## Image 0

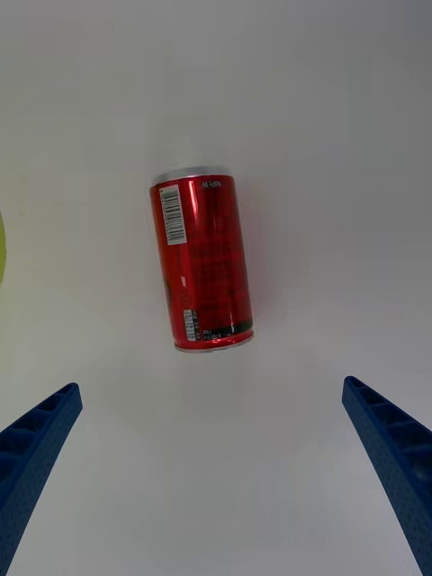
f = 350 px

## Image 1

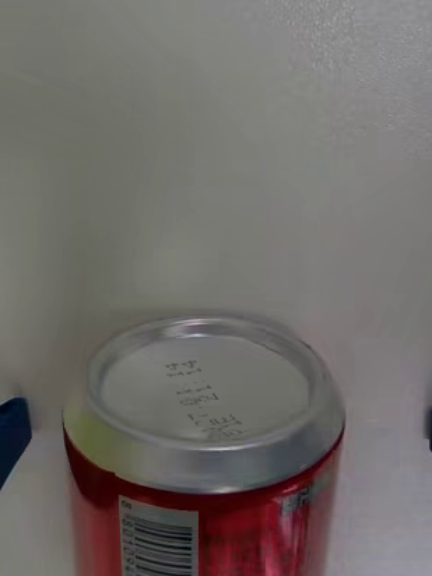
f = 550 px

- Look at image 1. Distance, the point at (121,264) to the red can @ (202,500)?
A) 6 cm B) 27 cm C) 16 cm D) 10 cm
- A
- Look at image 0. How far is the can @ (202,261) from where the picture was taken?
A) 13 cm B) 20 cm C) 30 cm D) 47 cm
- B
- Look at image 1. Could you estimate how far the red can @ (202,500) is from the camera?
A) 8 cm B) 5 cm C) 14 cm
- A
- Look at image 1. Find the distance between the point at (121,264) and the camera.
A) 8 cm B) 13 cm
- B
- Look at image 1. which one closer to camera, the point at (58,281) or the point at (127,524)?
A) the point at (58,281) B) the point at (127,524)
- B
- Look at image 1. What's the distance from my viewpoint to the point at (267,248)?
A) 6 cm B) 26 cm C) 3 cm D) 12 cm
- D
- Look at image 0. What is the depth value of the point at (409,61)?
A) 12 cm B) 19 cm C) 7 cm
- B
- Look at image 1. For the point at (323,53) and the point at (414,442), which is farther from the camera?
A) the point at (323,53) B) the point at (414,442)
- B
